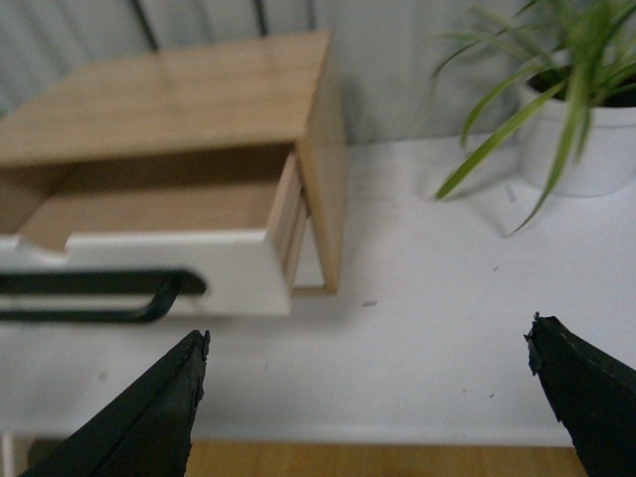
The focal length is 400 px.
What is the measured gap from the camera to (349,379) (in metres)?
0.380

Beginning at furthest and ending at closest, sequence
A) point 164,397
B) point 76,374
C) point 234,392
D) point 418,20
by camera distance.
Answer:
point 418,20 > point 76,374 > point 234,392 > point 164,397

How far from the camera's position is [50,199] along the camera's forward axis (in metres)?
0.448

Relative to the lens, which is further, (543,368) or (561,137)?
(561,137)

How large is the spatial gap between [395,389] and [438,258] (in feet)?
0.581

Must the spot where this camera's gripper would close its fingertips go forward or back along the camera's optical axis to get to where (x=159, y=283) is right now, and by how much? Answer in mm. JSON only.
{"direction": "forward", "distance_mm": 164}

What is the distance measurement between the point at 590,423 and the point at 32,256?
0.320 metres

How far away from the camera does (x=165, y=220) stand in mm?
387

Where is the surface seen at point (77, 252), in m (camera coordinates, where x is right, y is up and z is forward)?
(-0.161, -0.006, 0.262)

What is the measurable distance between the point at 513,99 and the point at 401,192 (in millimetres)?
221

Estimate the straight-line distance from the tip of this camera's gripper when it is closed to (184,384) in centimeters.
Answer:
4.1

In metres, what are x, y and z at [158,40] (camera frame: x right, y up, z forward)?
(-0.228, 0.289, 0.559)

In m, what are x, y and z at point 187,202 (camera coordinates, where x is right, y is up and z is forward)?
(-0.133, 0.042, 0.401)

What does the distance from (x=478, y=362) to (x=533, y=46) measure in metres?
0.424

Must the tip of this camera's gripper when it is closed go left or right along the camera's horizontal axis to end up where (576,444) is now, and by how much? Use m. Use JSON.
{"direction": "right", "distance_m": 0.048}

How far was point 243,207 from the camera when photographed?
378mm

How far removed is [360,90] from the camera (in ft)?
2.010

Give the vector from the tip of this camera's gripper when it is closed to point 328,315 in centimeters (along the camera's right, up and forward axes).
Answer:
(0.3, -5.7, 33.8)

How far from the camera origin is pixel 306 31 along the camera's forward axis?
54.6 centimetres

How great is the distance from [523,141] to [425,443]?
0.418 m

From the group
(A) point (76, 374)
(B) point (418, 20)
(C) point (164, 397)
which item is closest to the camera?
(C) point (164, 397)

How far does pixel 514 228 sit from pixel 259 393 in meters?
0.364

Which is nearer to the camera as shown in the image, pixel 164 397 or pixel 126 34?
pixel 164 397

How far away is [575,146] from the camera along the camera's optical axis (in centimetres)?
41.3

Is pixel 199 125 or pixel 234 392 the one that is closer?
pixel 199 125

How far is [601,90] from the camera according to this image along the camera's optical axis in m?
0.471

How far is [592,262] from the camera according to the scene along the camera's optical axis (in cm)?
43.9
